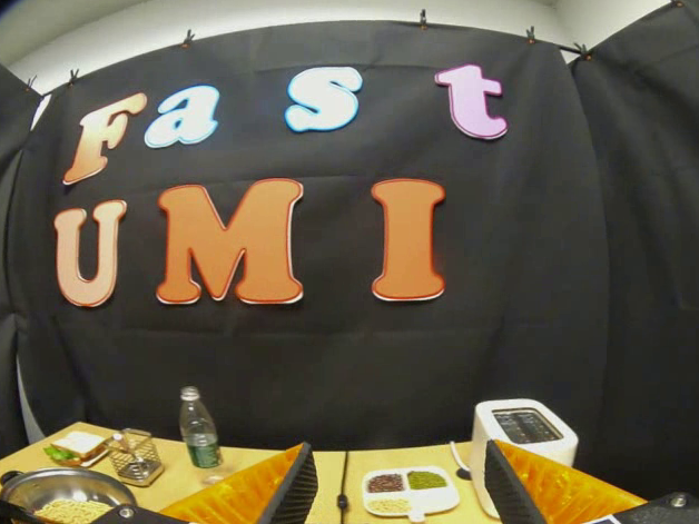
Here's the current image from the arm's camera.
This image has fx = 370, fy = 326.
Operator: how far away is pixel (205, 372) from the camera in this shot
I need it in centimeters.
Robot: About 76.5 cm from the camera.
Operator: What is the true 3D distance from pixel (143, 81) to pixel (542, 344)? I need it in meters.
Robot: Roughly 1.473 m in a straight line.
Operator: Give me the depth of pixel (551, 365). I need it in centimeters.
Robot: I'd say 74.9 cm.
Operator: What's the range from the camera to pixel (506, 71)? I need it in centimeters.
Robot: Its depth is about 87.5 cm.
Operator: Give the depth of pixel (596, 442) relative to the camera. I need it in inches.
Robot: The camera is 27.1 in from pixel (596, 442).
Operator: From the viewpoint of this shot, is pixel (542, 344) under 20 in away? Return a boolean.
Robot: False
